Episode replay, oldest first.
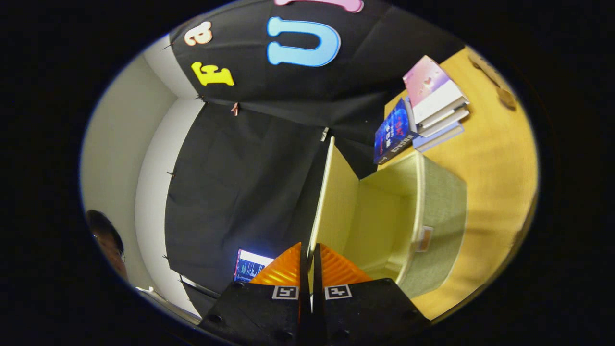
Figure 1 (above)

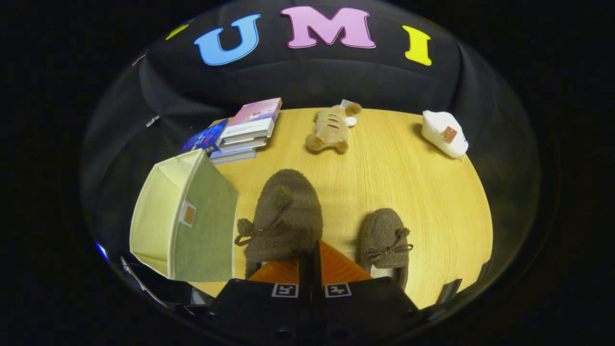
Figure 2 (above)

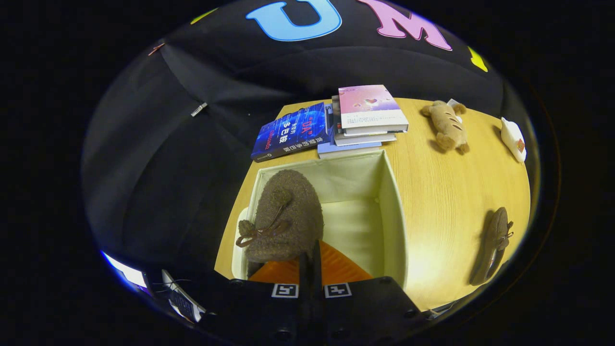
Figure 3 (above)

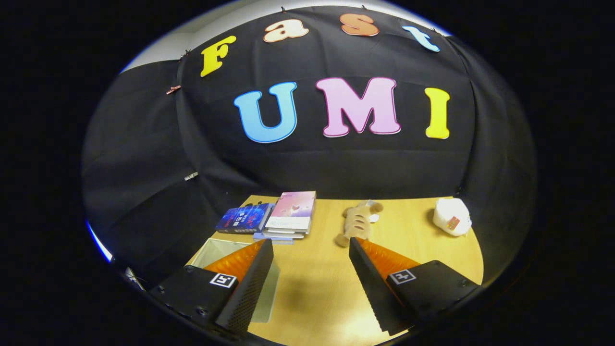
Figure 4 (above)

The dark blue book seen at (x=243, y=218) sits 661 mm from the camera.
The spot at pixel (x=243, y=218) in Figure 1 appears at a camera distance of 962 mm.
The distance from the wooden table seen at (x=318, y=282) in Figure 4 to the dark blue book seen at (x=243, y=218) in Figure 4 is 464 mm.
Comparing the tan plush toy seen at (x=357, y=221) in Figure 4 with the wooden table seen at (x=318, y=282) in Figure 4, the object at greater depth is the tan plush toy.
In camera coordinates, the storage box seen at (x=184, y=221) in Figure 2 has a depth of 175 mm.
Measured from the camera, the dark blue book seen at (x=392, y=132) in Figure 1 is 473 mm away.
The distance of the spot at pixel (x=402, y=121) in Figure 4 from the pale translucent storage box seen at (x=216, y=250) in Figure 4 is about 950 mm.
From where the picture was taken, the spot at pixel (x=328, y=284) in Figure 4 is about 370 mm away.
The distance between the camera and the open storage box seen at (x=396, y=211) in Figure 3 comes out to 178 mm.
